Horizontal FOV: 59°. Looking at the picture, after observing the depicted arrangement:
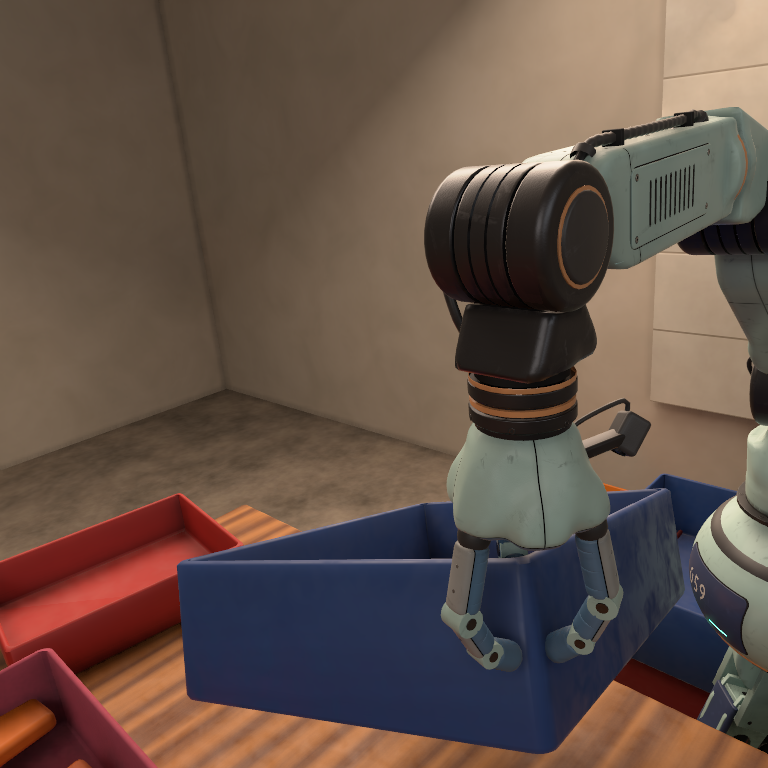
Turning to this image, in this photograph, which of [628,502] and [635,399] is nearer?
[628,502]

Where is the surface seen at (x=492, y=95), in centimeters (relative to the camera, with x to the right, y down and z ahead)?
(42.7, -113.7, 268.4)

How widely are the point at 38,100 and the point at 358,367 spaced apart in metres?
2.203

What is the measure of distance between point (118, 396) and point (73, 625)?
3.403 m

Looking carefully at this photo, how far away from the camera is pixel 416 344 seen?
11.074ft

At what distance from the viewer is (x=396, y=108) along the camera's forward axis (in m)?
3.025

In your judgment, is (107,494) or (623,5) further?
(107,494)

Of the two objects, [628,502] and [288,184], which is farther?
[288,184]

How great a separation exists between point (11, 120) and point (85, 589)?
3.196 m

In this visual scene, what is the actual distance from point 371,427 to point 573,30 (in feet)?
7.147

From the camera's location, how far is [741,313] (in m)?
0.690

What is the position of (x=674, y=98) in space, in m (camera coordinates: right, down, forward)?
(0.939, -0.923, 2.203)

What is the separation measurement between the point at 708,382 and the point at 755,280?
1947 mm

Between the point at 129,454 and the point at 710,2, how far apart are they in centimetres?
336.3

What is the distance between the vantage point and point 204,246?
14.503 ft

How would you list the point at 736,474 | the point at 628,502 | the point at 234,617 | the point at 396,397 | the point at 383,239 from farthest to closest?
1. the point at 396,397
2. the point at 383,239
3. the point at 736,474
4. the point at 628,502
5. the point at 234,617

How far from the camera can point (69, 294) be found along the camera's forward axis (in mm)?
3884

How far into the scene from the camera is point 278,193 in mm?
3754

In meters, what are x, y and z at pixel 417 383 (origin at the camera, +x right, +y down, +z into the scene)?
(0.170, -0.003, 3.453)

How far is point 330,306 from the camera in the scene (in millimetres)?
3738

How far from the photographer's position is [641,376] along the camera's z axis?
2607 mm

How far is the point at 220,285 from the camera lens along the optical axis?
442.9 centimetres

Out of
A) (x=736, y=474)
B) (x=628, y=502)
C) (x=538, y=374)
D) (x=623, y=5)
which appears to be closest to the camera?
(x=538, y=374)
